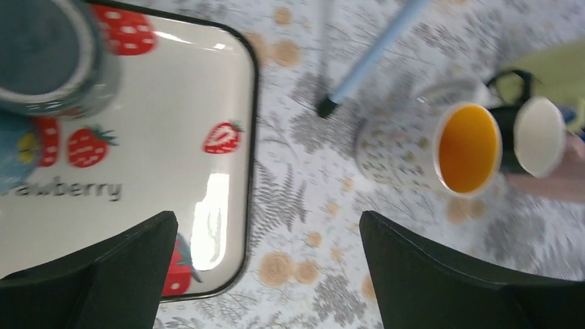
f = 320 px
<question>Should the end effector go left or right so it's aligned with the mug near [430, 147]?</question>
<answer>The answer is right.</answer>
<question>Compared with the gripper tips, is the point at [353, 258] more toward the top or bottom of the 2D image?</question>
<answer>The point at [353, 258] is nearer the bottom of the 2D image than the gripper tips.</answer>
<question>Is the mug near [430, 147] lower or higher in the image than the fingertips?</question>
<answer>The mug near [430, 147] is higher in the image.</answer>
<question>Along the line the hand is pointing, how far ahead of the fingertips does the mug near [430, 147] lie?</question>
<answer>0.114m in the pointing direction.</answer>
